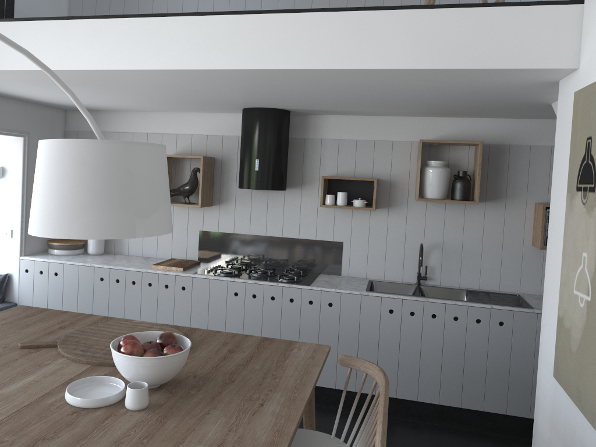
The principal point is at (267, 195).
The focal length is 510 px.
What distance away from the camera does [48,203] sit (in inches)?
59.2

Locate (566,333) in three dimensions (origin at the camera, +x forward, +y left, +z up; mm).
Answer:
(2083, -1210, -558)

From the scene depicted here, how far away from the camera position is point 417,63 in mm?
2484

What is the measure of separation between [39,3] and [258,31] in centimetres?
142

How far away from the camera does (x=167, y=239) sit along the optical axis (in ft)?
16.1

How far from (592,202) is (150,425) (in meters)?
1.76

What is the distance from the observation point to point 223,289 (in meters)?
4.18

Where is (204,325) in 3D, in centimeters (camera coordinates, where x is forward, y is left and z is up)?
(423, 53, -106)

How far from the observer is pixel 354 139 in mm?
4443

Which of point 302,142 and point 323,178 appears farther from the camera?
point 302,142

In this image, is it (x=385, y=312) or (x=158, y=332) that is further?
(x=385, y=312)

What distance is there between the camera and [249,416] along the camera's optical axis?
182 centimetres

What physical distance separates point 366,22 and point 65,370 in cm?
210

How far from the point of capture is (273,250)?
15.3 feet

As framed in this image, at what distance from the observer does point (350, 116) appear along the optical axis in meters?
4.46

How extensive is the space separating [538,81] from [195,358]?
2195 mm

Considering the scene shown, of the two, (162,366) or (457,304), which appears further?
(457,304)

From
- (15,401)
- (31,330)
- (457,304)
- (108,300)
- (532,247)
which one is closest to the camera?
(15,401)

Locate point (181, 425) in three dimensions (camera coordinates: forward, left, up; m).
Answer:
(1.73, 0.29, -0.77)

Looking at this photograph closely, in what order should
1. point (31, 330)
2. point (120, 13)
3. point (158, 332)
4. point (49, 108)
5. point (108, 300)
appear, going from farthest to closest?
1. point (49, 108)
2. point (108, 300)
3. point (120, 13)
4. point (31, 330)
5. point (158, 332)

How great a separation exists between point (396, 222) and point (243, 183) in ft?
4.39

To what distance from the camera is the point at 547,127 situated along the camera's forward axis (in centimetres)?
407

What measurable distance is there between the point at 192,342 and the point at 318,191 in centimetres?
227
